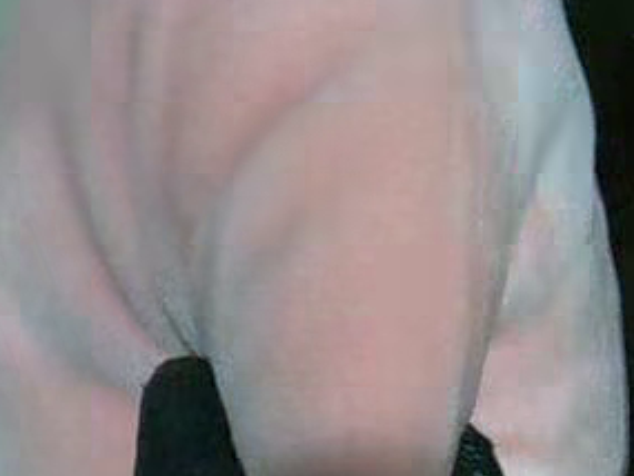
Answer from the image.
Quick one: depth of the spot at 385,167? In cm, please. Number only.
7.0
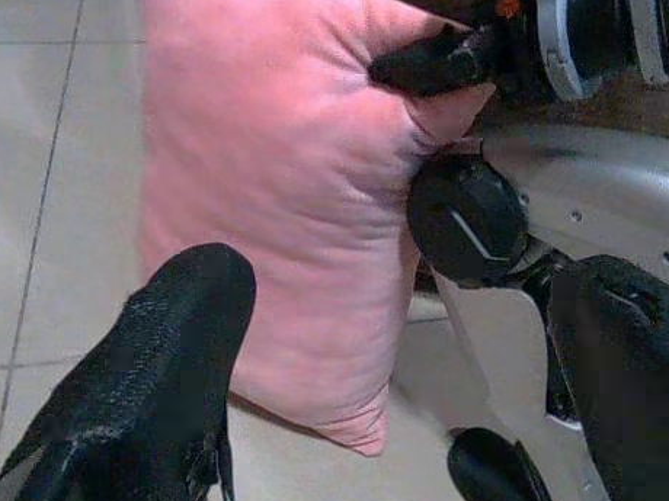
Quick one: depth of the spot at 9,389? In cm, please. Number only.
56.9
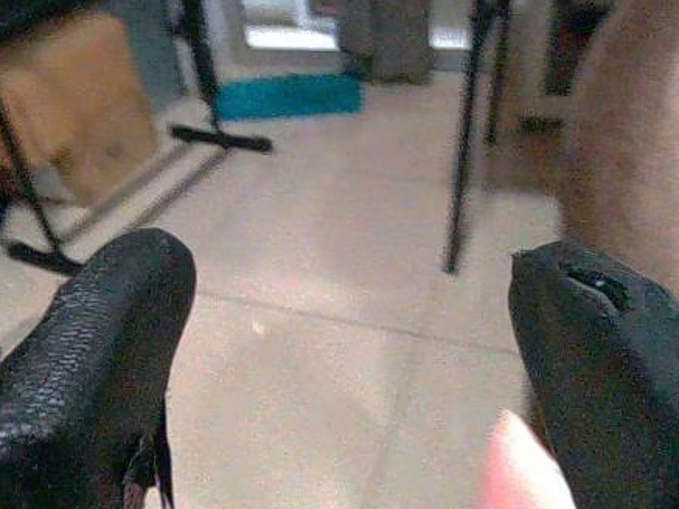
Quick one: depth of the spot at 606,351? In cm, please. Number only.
7.4
